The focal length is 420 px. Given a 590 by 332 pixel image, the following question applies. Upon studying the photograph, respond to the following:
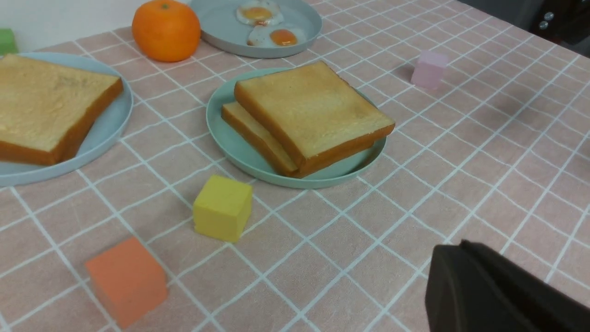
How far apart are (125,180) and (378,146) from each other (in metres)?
0.26

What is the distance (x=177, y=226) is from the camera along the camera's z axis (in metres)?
0.35

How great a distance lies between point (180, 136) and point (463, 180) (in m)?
0.32

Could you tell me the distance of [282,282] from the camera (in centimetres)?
33.0

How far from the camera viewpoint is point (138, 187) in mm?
377

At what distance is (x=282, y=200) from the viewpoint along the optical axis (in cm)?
39.8

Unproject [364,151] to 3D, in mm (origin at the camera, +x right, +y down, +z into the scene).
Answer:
(73, -21, 456)

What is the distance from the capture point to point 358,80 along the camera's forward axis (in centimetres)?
59.3

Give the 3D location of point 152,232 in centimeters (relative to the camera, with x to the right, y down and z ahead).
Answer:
(-11.9, 5.0, 34.2)

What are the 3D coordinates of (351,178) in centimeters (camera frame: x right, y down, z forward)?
(5.5, 0.7, 42.6)

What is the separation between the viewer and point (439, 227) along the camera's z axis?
41.8 cm

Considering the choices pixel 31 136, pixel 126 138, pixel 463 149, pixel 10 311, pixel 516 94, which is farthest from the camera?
pixel 516 94

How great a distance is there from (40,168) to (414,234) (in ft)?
1.12

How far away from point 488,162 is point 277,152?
0.27 meters

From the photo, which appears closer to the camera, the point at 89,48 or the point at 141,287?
the point at 141,287

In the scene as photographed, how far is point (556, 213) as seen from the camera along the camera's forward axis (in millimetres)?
455

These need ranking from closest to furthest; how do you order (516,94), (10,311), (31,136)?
1. (10,311)
2. (31,136)
3. (516,94)

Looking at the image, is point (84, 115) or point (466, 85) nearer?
point (84, 115)

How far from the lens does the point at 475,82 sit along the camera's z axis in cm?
66.3

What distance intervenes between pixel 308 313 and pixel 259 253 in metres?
0.07

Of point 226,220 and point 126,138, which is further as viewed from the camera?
point 126,138

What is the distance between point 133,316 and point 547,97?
2.211ft

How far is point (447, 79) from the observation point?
25.71 inches
